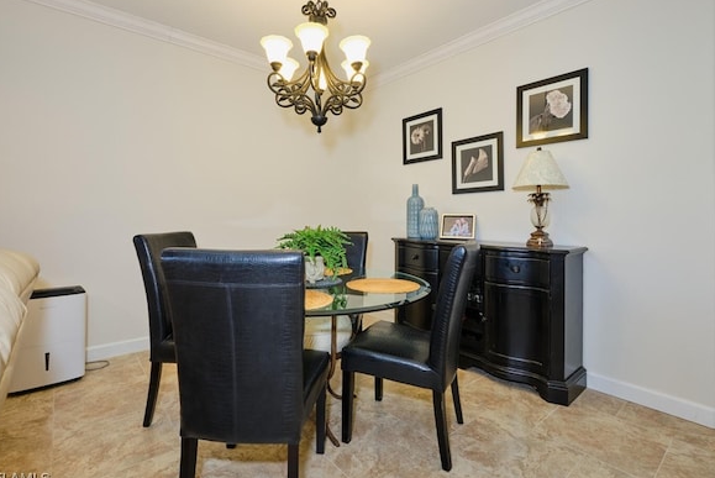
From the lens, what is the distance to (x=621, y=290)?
214 centimetres

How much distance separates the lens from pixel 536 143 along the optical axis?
2469mm

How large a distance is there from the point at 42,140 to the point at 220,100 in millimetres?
1297

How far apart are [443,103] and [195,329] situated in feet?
9.09

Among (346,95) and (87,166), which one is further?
(87,166)

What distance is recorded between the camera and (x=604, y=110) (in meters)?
2.15

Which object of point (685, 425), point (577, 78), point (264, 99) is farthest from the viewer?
point (264, 99)

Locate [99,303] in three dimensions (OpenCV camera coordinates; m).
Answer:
(-1.93, 0.48, 2.63)

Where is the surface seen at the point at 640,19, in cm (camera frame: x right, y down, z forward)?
(167, -130, 200)

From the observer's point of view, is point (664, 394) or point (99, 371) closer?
point (664, 394)

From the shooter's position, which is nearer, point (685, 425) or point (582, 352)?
point (685, 425)

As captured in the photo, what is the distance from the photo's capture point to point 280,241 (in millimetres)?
2221

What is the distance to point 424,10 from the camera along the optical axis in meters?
2.45

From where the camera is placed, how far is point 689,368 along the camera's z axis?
6.28 feet

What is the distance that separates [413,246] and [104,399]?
230 centimetres

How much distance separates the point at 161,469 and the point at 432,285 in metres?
1.98

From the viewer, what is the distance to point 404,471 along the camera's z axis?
61.0 inches

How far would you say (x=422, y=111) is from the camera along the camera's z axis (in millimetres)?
3241

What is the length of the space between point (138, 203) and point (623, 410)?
3565mm

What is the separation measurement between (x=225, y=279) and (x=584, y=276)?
89.0 inches

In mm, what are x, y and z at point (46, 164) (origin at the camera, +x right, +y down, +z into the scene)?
(-2130, -511, 2388)

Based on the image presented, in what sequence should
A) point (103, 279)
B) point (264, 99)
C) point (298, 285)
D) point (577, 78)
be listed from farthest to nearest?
point (264, 99), point (103, 279), point (577, 78), point (298, 285)

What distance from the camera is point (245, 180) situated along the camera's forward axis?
328cm
